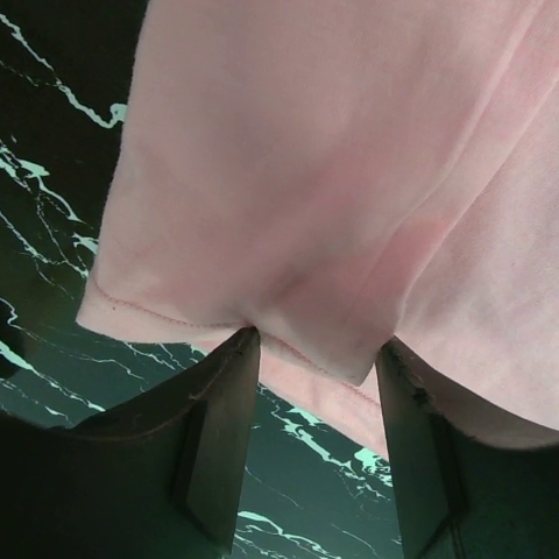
Laterally, the pink cloth at 415,175 lies away from the gripper tips by 2.5 centimeters to the right.
From the viewpoint of this photo, the pink cloth at 415,175 is 11.7 centimeters away.
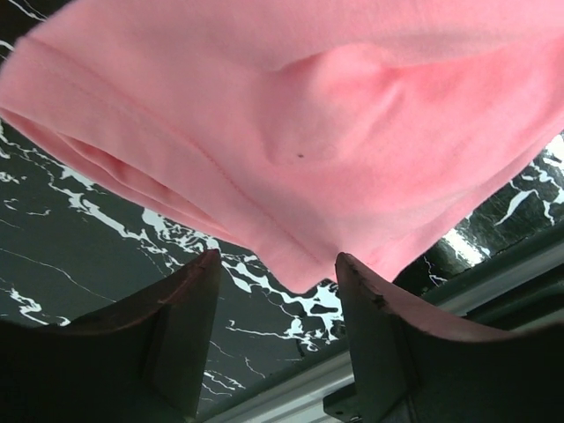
Laterally, the pink t-shirt at 308,132 lies away from the gripper tips by 1.1 centimeters to the right.
From the viewpoint of this photo, the pink t-shirt at 308,132 is 12.6 centimeters away.
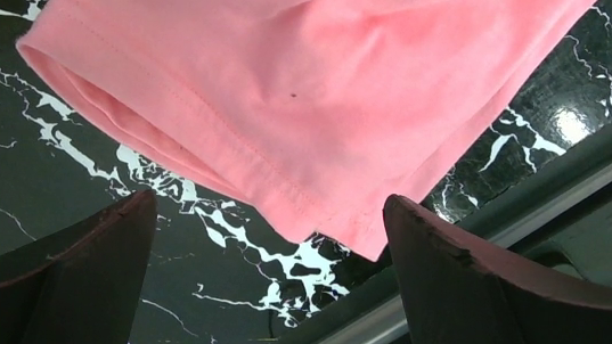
Laterally, the pink shirt at 366,41 lies away from the gripper tips by 3.7 centimeters to the right.
From the viewpoint of this photo, the pink shirt at 366,41 is 17.7 centimeters away.
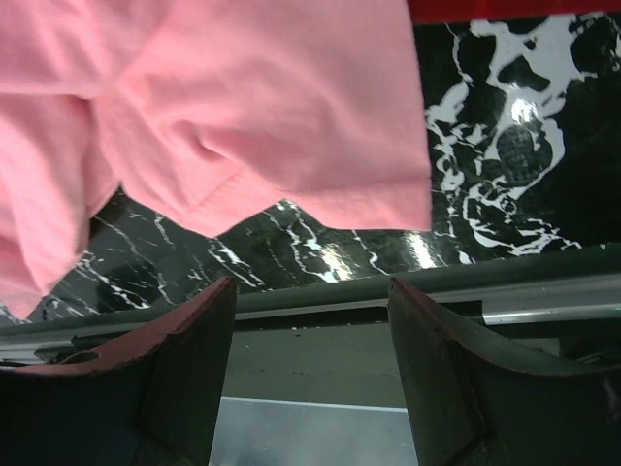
Laterally, the pink cloth at 244,107 lies away from the gripper tips by 3.0 centimeters to the left.
From the viewpoint of this photo, the pink cloth at 244,107 is 17.1 centimeters away.
